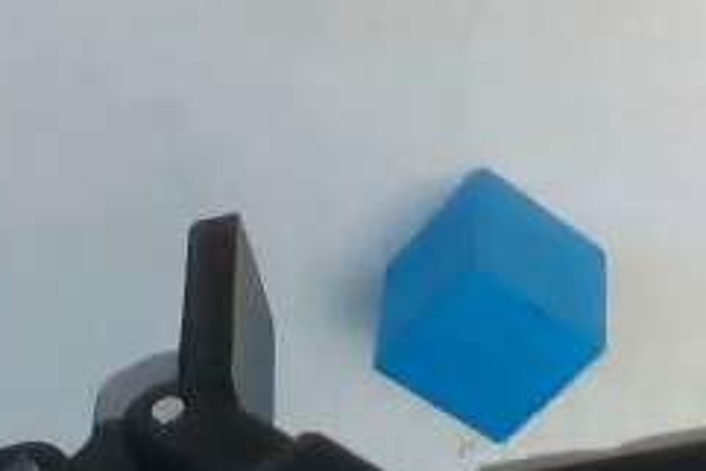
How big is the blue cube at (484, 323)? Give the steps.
Real size ≈ 6.8 cm
Endpoints: (430, 402), (558, 217)
Size in the image = √((558 - 430)² + (402 - 217)²) = 225 px
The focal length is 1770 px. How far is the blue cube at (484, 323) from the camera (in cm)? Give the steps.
Depth = focal length × real size / size in the image = 1770 × 6.8 / 225 = 53.5 cm
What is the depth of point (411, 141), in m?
0.523
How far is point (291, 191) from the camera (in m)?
0.538
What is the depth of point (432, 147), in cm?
52.3
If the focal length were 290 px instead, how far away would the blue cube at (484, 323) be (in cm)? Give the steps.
Depth = focal length × real size / size in the image = 290 × 6.8 / 225 = 8.8 cm
